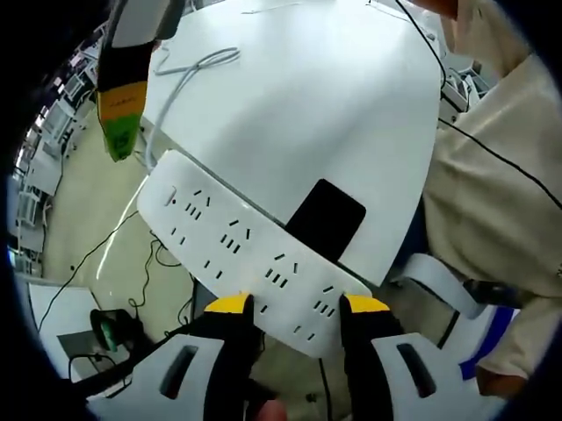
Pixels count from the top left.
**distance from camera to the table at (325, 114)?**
The distance between the lens and the table at (325, 114) is 17.7 centimetres.

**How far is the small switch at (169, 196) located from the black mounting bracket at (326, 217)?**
As the crow flies, the small switch at (169, 196) to the black mounting bracket at (326, 217) is 13.7 centimetres.

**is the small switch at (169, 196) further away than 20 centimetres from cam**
no

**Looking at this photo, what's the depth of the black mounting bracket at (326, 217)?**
The camera sees the black mounting bracket at (326, 217) at a depth of 14.7 centimetres.

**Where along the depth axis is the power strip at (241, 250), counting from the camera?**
In this image, the depth of the power strip at (241, 250) is roughly 12.7 centimetres.

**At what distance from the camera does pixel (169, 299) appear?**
From where the picture was taken, pixel (169, 299) is about 76.3 centimetres away.

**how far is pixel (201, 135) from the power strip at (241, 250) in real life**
The vector from the power strip at (241, 250) to pixel (201, 135) has a length of 12.8 centimetres.

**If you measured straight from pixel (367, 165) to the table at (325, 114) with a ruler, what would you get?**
Going straight from pixel (367, 165) to the table at (325, 114) covers 7.1 centimetres.

